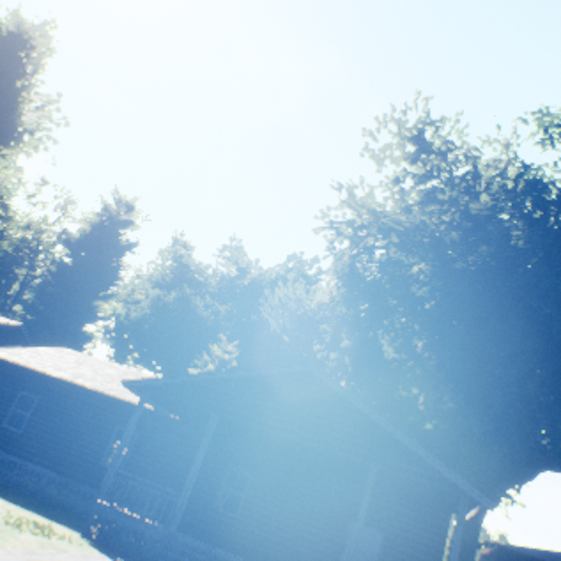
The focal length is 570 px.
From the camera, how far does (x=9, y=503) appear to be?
1794 centimetres

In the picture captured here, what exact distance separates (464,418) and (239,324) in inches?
1595

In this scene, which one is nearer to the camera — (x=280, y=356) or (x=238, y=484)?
(x=238, y=484)

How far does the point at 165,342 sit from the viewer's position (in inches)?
2724

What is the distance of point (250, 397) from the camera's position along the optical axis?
58.3 feet

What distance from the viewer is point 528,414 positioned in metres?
33.1

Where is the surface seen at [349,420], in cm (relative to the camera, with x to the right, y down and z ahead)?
(202, 409, 1699)

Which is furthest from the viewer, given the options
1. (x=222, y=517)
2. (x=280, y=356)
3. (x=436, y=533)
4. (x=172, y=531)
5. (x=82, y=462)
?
(x=280, y=356)

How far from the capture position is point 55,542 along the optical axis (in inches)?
558

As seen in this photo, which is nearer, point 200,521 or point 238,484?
point 200,521

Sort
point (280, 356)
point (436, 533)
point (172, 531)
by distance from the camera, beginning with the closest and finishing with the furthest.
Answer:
point (172, 531) < point (436, 533) < point (280, 356)

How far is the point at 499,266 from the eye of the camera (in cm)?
3287

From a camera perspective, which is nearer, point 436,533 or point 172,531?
point 172,531

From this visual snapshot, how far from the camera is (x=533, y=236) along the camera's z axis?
31974 millimetres

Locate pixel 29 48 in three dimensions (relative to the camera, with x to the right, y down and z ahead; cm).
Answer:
(-799, -739, 1749)

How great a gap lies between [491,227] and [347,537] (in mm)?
23467

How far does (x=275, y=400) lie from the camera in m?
17.6

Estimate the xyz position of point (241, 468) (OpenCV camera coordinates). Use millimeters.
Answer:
(-1500, 7080, 21819)

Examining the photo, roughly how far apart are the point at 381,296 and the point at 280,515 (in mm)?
13633

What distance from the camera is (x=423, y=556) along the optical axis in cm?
1959

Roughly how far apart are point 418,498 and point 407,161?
21211mm

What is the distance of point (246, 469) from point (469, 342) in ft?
49.1

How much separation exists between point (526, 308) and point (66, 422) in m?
25.0
